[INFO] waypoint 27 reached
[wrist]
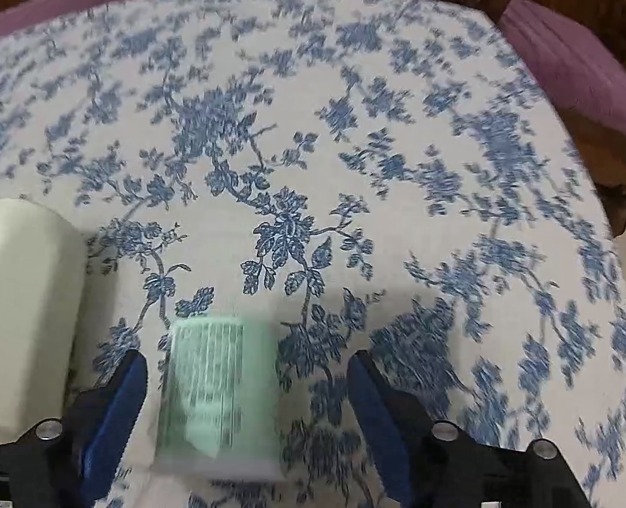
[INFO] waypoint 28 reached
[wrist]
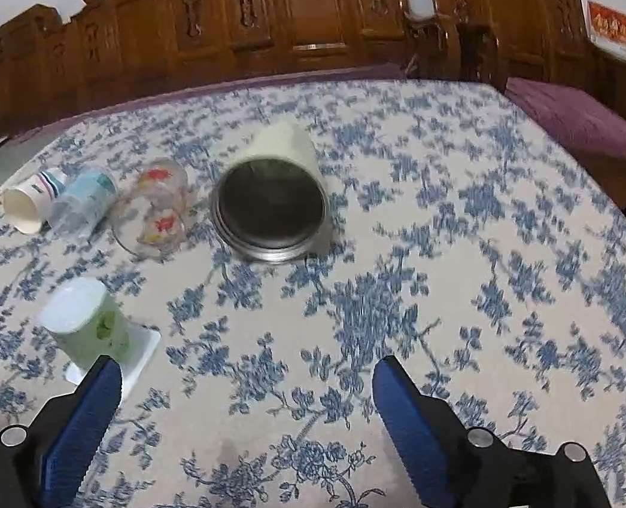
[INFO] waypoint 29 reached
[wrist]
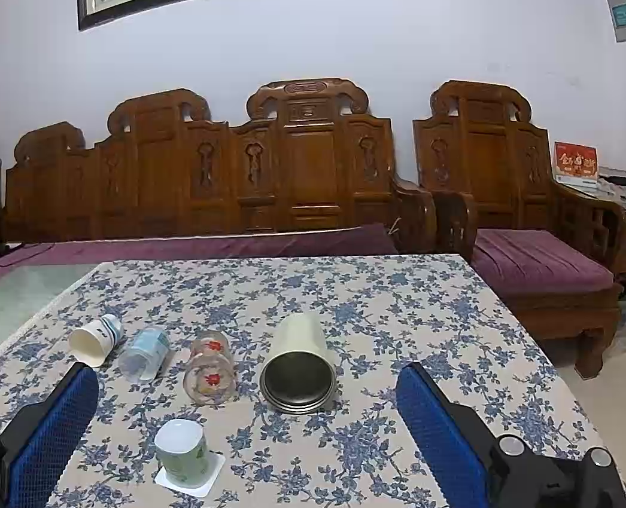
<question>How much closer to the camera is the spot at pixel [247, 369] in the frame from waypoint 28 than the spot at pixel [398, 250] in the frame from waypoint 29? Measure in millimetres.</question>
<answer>1088 millimetres</answer>
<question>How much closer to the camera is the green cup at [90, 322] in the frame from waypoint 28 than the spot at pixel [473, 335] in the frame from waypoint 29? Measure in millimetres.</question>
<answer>392 millimetres</answer>
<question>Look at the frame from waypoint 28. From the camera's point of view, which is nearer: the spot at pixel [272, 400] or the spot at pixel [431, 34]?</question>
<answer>the spot at pixel [272, 400]</answer>
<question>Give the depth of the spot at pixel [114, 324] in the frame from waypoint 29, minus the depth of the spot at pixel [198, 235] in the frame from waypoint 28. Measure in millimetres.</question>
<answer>214 millimetres</answer>
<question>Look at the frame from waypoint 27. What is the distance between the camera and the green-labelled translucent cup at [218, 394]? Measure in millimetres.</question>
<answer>115 millimetres</answer>
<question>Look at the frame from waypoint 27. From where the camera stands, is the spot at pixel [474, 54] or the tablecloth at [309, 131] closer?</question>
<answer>the tablecloth at [309, 131]</answer>
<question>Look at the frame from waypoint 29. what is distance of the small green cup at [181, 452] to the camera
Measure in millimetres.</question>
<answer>290 millimetres</answer>
